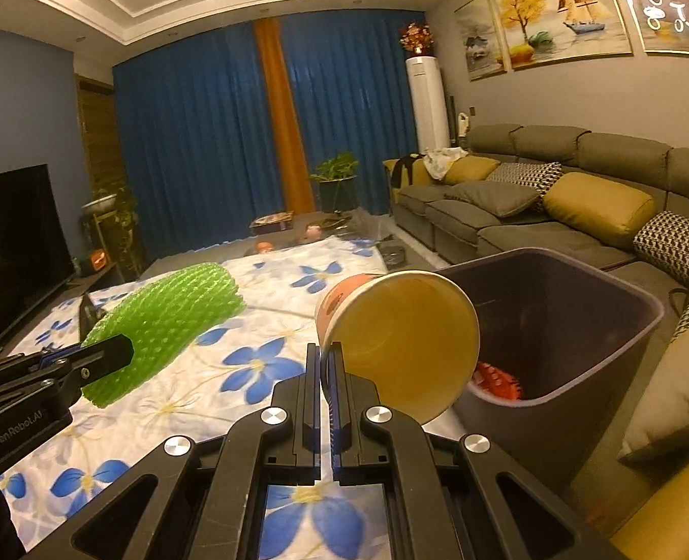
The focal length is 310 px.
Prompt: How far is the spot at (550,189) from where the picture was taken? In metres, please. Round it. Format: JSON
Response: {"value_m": 1.44}

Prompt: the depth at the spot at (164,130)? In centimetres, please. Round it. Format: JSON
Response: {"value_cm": 268}

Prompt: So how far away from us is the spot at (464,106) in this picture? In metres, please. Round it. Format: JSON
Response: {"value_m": 2.75}

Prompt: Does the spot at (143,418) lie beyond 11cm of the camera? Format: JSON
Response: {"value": true}

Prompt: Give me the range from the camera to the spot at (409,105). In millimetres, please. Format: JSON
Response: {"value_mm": 3049}

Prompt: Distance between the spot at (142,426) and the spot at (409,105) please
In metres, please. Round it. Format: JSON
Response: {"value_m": 3.61}

